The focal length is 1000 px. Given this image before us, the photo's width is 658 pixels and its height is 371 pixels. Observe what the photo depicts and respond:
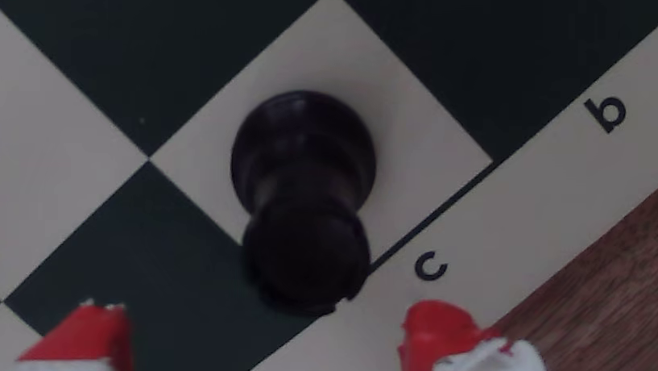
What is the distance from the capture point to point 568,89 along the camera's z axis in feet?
0.475

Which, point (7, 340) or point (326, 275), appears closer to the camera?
point (326, 275)

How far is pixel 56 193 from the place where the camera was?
0.487 feet

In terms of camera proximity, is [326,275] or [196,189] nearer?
[326,275]

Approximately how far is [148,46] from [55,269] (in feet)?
0.132

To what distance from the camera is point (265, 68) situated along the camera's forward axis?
0.142m

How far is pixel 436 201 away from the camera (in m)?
0.151

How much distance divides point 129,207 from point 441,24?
0.054 meters

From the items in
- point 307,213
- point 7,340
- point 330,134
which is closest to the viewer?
point 307,213

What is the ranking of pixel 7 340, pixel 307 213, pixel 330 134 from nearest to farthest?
pixel 307 213, pixel 330 134, pixel 7 340

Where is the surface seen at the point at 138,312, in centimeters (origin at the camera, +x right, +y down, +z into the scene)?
(-3.1, 2.1, 15.7)

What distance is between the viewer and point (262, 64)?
5.58 inches

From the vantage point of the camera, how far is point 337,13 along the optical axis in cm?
13.9

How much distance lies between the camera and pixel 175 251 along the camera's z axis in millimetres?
153

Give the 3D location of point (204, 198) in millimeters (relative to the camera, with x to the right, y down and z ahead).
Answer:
(-19, 2, 149)

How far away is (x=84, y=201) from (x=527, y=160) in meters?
0.068

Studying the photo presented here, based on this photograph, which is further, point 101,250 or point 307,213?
point 101,250

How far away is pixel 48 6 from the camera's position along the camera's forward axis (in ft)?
0.451

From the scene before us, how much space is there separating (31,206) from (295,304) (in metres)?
0.053

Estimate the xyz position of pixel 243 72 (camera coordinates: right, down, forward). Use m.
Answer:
(-0.012, -0.016, 0.142)

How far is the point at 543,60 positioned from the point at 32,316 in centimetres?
9.1

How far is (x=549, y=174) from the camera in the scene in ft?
0.491
